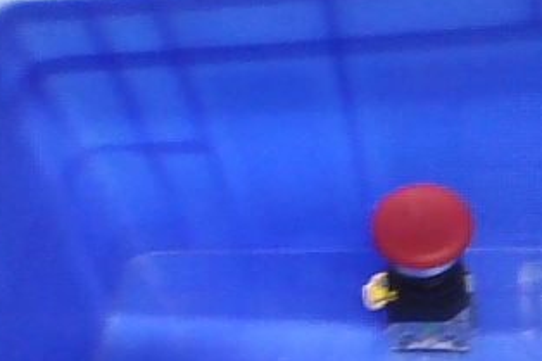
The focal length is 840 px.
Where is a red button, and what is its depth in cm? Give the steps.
Position in the image: (423, 221)
Endpoints: (373, 226), (472, 226)
Span in pixels = 472 − 373 = 99 px
Physical span ≈ 3.5 cm
Depth = focal length × physical span ÷ span in pixels = 840 × 3.5 ÷ 99 = 29.7 cm
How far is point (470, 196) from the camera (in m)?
0.355
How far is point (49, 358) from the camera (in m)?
0.356
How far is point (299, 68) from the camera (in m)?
0.318
